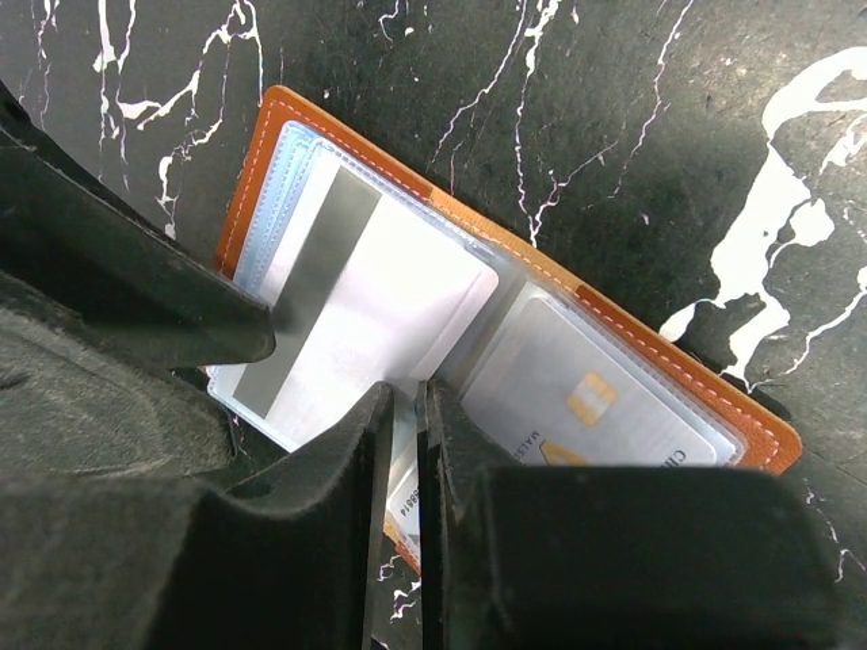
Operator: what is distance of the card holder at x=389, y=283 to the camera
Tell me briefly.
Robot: Maybe 5.4 inches.
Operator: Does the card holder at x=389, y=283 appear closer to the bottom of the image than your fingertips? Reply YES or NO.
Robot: NO.
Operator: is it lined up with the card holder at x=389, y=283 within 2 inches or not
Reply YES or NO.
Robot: YES.
